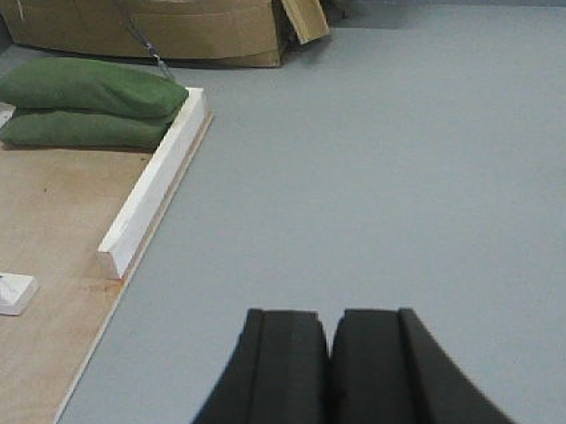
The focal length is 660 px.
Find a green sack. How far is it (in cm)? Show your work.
Pixel: (51, 83)
Endpoints: (85, 109), (89, 60)
Size in the image = sqrt((89 - 85)^2 + (109 - 60)^2) = 49 px
Physical size: about 12.8 cm
Distance = focal length * physical size / size in the image = 660 * 12.8 / 49 = 172.4 cm
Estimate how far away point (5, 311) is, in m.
1.284
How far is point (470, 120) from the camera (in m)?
1.846
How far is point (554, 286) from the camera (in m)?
1.345
